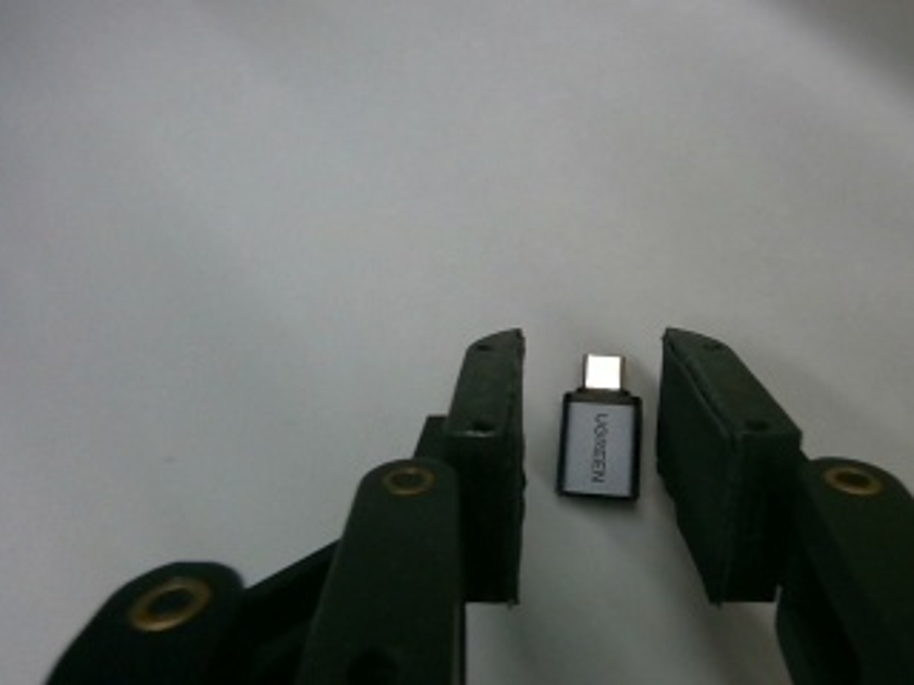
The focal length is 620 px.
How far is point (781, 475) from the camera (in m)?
0.071
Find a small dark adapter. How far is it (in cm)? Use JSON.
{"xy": [601, 418], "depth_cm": 11.2}
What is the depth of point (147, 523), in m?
0.115
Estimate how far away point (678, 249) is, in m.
0.128
